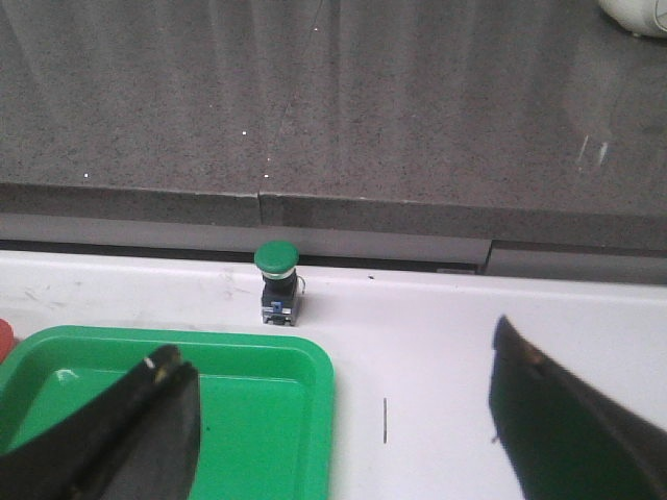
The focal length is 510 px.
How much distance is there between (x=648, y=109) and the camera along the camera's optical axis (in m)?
0.597

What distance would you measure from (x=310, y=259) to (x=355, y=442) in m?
0.203

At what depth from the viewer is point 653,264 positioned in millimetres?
501

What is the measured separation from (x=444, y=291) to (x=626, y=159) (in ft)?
0.739

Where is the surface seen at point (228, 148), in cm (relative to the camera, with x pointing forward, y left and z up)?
(52.7, 10.4, 9.2)

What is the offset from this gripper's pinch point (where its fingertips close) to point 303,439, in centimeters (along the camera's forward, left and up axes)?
(26.3, 2.2, -11.6)

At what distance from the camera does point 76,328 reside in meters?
0.428

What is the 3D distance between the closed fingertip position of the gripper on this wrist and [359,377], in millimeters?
327

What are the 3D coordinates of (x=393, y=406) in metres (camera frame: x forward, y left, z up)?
(0.411, -0.050, -0.135)

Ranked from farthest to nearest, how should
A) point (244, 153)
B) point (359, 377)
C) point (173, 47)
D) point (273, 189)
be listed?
point (173, 47) > point (244, 153) > point (273, 189) > point (359, 377)

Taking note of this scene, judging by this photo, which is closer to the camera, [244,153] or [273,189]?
[273,189]

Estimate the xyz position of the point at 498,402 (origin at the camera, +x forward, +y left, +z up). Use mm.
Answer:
(111, -36, -35)

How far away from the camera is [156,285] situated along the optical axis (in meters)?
0.509

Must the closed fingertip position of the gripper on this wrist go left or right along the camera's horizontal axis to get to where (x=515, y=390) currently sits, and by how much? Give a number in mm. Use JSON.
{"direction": "right", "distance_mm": 33}

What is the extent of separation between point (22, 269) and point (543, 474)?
558mm

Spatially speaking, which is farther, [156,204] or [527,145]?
[527,145]

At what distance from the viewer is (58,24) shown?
0.784 m

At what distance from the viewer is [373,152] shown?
52.3 centimetres

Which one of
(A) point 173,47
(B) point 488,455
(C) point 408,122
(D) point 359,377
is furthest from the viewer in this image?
(A) point 173,47

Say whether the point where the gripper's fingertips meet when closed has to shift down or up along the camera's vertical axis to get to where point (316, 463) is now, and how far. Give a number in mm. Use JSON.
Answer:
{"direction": "down", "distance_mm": 120}

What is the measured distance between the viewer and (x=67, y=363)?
1.412 ft

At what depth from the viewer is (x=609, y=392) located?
16.59 inches

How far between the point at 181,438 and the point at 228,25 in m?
0.786

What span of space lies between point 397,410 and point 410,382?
2.8 centimetres

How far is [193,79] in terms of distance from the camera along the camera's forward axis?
25.51 inches

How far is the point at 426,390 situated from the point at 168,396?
1.161 feet

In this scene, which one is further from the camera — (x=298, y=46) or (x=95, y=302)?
(x=298, y=46)
